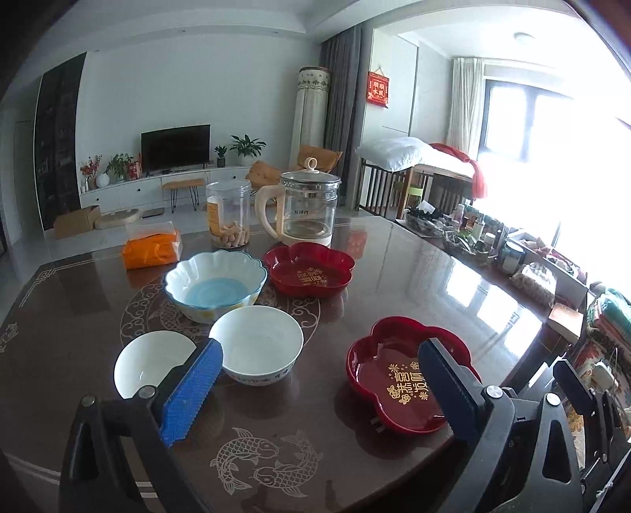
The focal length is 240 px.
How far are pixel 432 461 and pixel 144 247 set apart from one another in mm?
639

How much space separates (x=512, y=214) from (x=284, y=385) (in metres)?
3.323

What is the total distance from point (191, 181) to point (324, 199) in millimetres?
2360

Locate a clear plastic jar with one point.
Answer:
(229,215)

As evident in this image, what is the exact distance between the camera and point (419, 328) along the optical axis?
0.321m

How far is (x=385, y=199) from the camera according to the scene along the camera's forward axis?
7.768 ft

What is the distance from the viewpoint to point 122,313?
1.071 ft

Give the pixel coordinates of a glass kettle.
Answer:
[308,209]

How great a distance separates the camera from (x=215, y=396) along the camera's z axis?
244 millimetres

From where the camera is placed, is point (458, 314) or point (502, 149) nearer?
point (458, 314)

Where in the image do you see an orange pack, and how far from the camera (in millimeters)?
(152, 247), 451 millimeters

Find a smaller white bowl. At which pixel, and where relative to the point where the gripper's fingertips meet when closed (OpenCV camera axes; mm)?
(152, 363), offset (-201, 76, 97)

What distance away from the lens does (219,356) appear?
4.08 inches

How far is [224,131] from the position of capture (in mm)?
2360

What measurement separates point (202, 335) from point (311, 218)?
375 mm

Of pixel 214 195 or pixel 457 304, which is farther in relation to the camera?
pixel 214 195

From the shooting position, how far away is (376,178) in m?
2.327

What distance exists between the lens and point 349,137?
236.1cm

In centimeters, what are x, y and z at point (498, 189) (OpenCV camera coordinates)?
(234.9, -107.4, 242.1)

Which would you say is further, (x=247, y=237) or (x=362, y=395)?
(x=247, y=237)

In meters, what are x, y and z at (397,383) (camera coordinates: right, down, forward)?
(0.097, 0.139, 0.269)

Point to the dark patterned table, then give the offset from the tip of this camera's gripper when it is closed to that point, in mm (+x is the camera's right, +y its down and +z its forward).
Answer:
(414, 268), offset (239, -41, 448)
